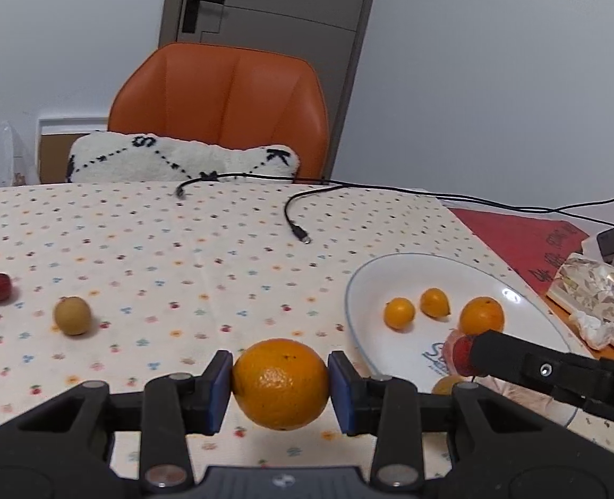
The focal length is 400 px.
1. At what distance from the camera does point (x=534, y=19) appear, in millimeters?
821
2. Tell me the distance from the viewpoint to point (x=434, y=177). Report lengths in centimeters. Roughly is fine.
127
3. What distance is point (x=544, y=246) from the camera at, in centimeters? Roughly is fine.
59
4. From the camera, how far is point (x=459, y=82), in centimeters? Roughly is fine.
113
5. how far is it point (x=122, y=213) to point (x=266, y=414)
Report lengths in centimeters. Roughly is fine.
33
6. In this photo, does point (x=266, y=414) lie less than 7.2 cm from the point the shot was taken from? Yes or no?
no
